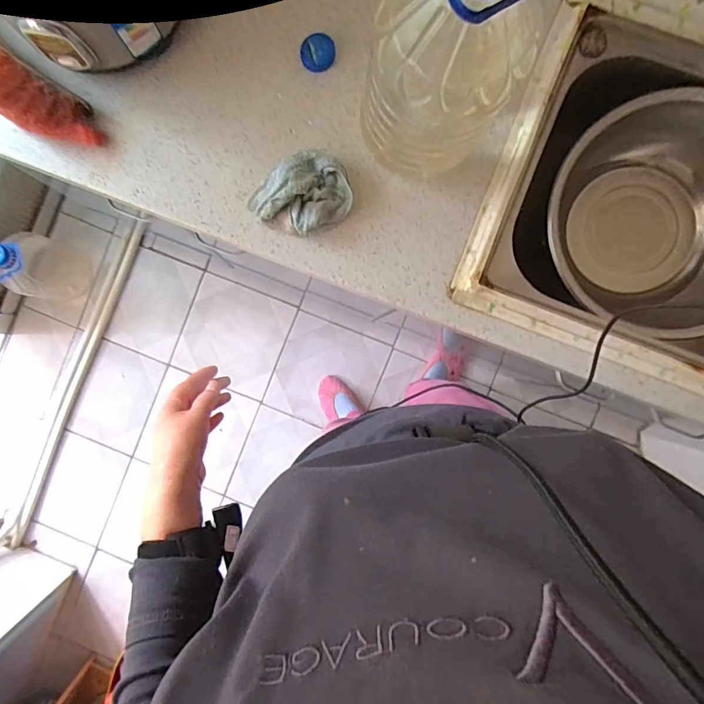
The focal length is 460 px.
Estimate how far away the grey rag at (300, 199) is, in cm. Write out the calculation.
Edges: (249, 199), (353, 198)
True span: about 14.8 cm
Span in the image = sqrt((353 - 249)^2 + (199 - 198)^2) = 104 px
Depth = focal length * true span / span in the image = 460 * 14.8 / 104 = 65.5 cm
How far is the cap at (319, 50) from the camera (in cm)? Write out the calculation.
Edges: (317, 32), (317, 73)
True span: about 5.9 cm
Span in the image = 73 - 32 = 41 px
Depth = focal length * true span / span in the image = 460 * 5.9 / 41 = 66.2 cm
